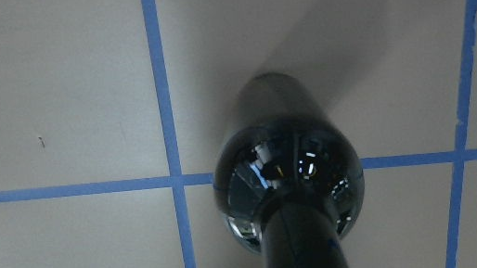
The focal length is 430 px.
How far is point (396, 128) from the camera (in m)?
0.352
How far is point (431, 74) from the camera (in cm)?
33.9
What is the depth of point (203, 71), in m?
0.331
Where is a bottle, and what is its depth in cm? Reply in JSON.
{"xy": [290, 172], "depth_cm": 18.2}
